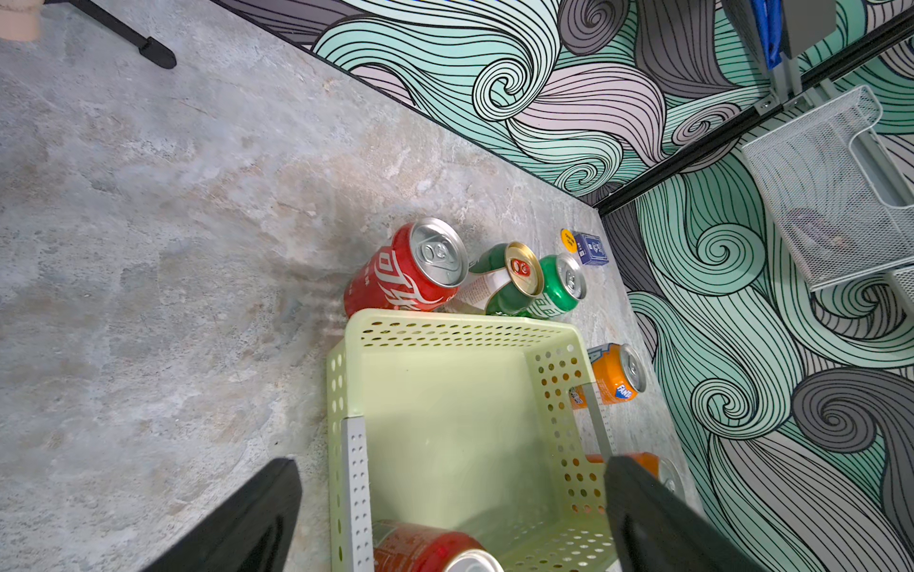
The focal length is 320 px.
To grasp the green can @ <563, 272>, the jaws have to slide right.
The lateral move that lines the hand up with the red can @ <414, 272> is one inch left.
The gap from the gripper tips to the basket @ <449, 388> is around ten inches.
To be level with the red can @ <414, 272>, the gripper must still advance six inches.
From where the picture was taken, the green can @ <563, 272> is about fourteen inches away.
